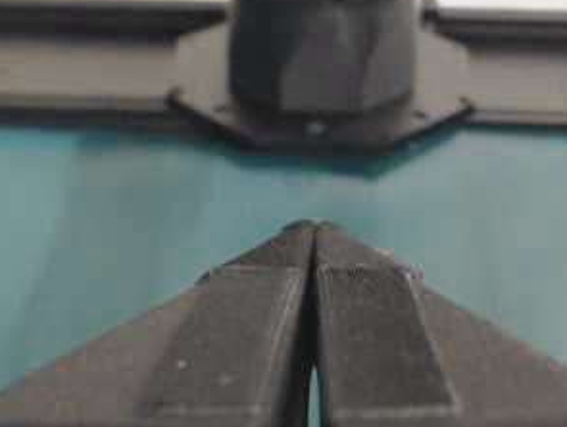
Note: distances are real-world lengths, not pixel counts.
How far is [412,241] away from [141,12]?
365 mm

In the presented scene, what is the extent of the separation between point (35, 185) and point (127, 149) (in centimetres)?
7.1

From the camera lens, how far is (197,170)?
0.780m

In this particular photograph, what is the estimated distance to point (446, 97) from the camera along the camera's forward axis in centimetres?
83.0

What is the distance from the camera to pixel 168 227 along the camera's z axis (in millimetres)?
720

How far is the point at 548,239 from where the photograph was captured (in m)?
0.706

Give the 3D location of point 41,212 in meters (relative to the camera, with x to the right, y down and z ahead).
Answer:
(-0.144, -0.001, 0.733)

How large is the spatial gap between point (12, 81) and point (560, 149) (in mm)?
391

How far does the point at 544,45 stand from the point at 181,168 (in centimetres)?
33.5

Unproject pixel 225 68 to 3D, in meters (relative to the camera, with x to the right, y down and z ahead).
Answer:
(-0.040, -0.102, 0.862)

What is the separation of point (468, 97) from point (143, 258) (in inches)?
10.74

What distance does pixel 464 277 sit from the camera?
672mm

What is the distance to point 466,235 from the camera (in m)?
0.709

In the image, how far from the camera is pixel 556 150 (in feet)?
2.621

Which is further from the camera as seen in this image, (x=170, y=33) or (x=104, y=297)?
(x=170, y=33)

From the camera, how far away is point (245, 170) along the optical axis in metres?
0.780

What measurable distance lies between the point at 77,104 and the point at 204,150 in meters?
0.099

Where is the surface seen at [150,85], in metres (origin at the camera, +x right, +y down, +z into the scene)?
(-0.095, -0.092, 0.882)

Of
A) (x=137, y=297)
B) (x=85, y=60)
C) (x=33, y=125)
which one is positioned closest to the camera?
(x=137, y=297)

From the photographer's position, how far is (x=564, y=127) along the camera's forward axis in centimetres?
82.7

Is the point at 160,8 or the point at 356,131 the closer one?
the point at 356,131

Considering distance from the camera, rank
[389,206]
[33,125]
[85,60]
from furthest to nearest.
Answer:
[85,60], [33,125], [389,206]

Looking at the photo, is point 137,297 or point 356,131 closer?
point 137,297
